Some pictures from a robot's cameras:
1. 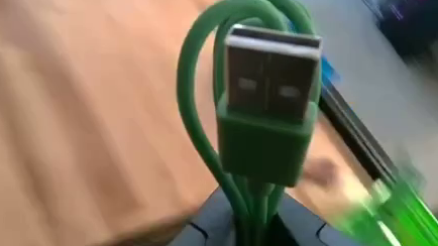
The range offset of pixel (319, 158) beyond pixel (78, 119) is 116mm.
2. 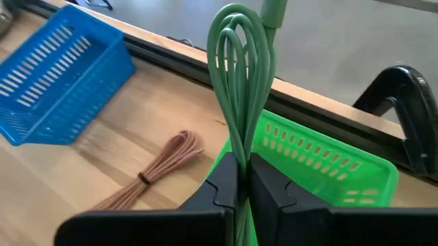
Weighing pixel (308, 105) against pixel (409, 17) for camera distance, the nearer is pixel (308, 105).
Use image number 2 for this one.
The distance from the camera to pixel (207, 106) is 257mm.
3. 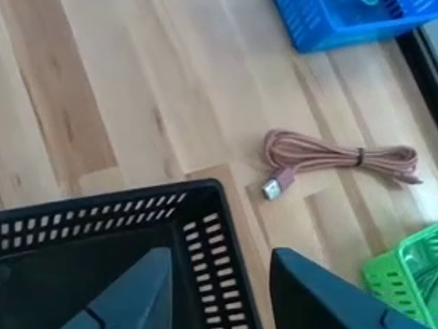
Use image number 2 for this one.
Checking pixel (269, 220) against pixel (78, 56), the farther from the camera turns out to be pixel (78, 56).
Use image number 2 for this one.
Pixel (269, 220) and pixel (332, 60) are 1186mm apart.
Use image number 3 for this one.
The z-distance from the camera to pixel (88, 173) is 314mm.
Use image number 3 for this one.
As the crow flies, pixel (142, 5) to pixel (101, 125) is 111mm.
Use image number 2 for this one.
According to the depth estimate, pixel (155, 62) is 292mm from the camera.
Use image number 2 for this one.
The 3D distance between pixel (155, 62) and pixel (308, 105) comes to 199mm.
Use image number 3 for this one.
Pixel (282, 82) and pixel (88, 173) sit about 191mm from each other.
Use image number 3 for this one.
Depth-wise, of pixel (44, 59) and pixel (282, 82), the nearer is pixel (44, 59).
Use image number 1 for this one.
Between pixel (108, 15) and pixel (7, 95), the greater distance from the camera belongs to pixel (108, 15).
